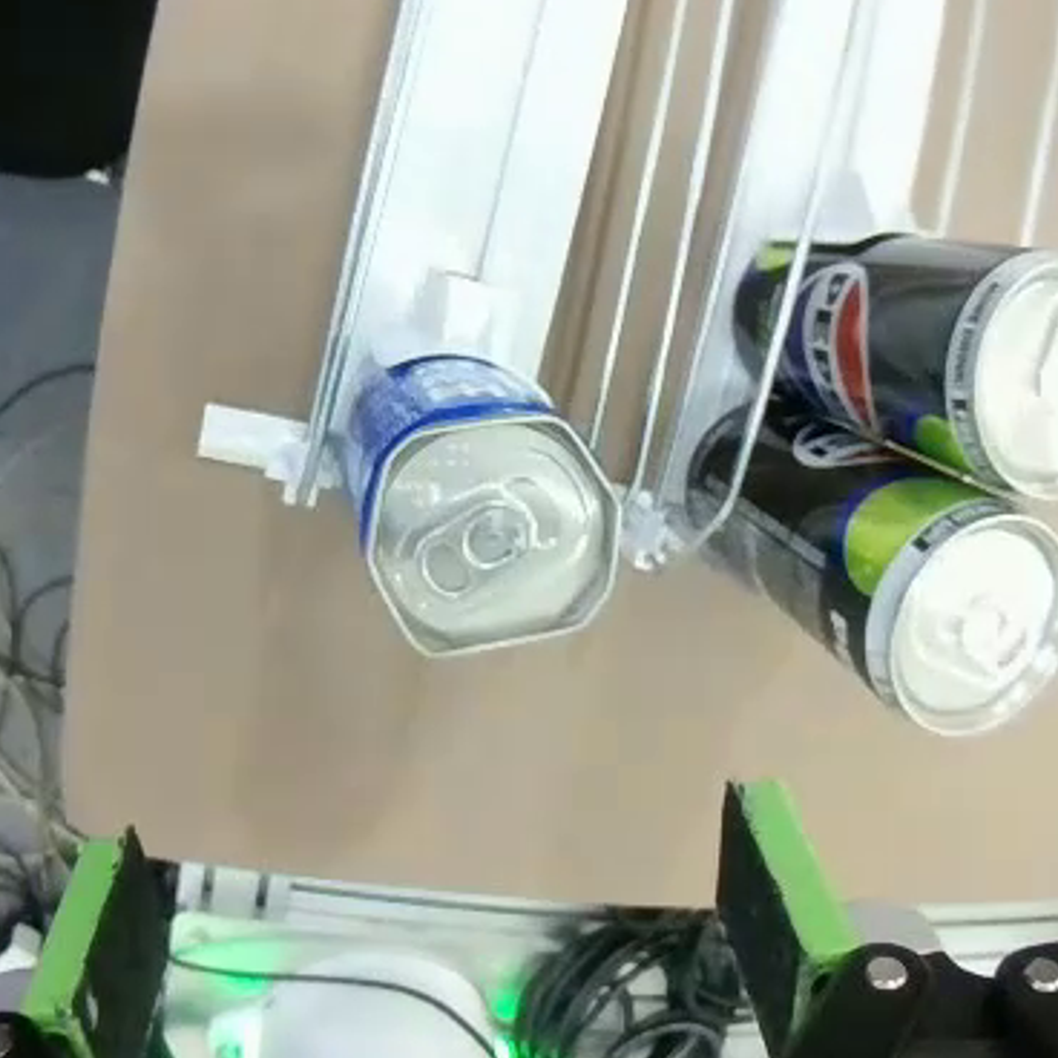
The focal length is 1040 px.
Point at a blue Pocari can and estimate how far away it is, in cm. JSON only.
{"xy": [487, 504], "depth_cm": 19.7}
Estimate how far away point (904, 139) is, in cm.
31.8
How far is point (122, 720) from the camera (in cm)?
35.7
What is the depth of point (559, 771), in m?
0.380
